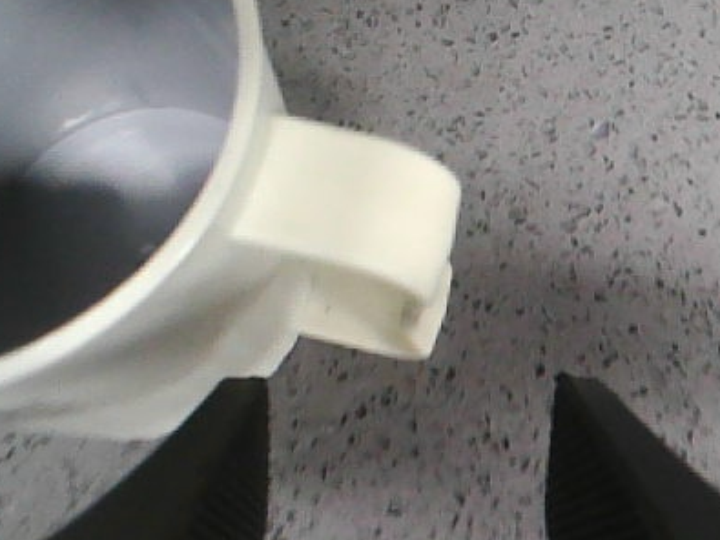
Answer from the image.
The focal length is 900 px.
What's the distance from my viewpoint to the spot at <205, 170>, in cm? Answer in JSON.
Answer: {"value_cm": 20.9}
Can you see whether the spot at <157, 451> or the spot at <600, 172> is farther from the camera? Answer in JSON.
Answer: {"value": "spot at <600, 172>"}
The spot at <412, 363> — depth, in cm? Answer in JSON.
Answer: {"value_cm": 19.4}
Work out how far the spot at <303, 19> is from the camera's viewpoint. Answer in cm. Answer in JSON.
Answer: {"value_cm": 21.7}
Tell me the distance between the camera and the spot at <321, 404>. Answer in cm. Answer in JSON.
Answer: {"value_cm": 19.3}
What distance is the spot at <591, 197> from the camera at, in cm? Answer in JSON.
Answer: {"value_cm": 20.0}
